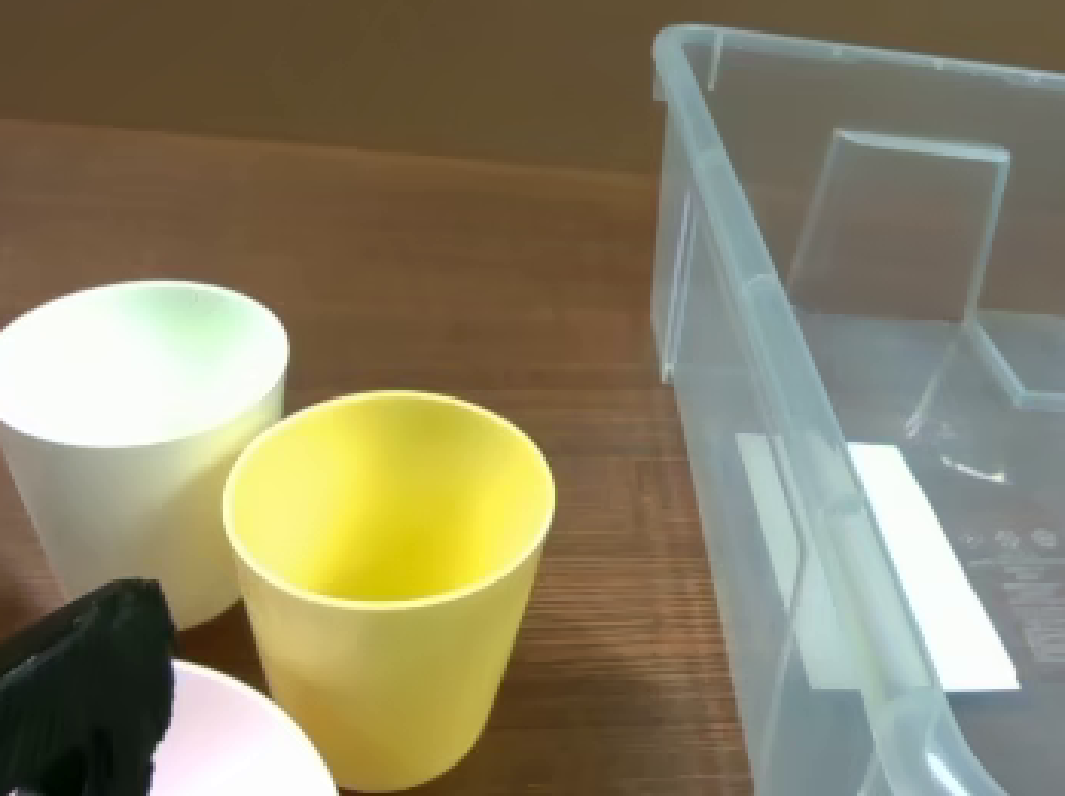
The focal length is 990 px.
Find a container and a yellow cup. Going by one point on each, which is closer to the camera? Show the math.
Container: at (1048, 324), depth ≈ 52.7 cm
Yellow cup: at (389, 492), depth ≈ 27.1 cm
Comparison: 27.1 < 52.7
Answer: yellow cup
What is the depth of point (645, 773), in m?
0.273
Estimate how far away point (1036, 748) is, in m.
0.297
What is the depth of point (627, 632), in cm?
31.4
